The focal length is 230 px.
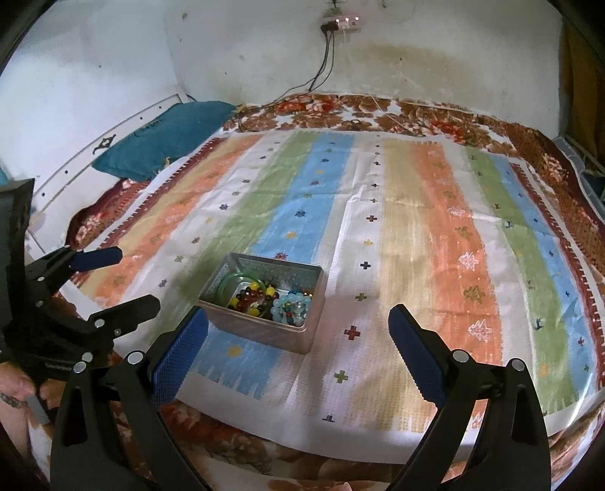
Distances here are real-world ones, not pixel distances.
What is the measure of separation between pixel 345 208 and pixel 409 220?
0.419ft

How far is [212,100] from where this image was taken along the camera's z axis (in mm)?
1063

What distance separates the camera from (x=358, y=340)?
10.40 inches

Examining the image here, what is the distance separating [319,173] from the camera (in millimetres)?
561

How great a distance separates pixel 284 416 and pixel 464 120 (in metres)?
1.113

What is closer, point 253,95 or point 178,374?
point 178,374

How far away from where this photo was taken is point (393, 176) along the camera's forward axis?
51.5 cm

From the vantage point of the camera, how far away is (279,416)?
203 mm

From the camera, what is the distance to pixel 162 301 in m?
0.334

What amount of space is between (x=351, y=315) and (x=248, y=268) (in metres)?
0.159

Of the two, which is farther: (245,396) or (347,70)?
(347,70)

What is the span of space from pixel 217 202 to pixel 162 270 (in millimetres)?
219

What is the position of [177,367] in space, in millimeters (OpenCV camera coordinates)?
(-50, 49, 76)

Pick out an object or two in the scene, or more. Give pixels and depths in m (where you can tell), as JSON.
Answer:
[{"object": "bangle", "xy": [234, 277]}, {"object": "bracelet", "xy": [292, 306]}, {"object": "beads", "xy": [257, 296], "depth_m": 0.337}, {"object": "tin", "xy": [264, 332], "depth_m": 0.254}, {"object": "teal pillow", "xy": [162, 135], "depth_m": 0.747}]

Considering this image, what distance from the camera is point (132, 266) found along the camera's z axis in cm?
40.4

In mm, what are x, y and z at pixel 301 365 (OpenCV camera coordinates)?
(-1, 142, 253)

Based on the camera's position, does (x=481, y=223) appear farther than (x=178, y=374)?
Yes

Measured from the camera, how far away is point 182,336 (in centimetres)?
8.3
